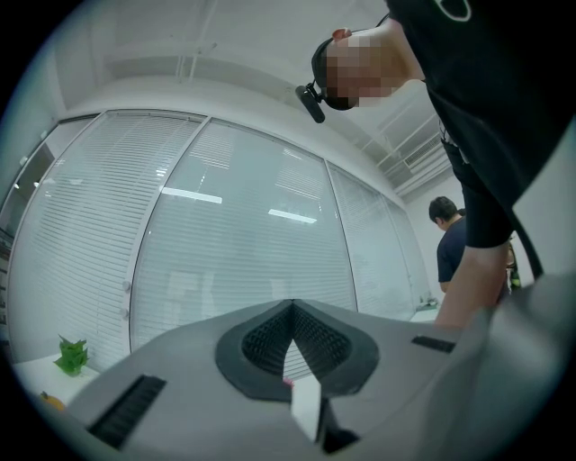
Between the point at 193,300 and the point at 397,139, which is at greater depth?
the point at 397,139
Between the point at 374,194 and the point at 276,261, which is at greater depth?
the point at 374,194
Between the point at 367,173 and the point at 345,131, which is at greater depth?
the point at 345,131
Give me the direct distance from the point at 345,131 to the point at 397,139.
about 4.3 feet
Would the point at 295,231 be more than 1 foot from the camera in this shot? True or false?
true
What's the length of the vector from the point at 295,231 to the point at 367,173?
about 5.9 feet
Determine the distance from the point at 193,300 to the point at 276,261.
about 1.3 feet
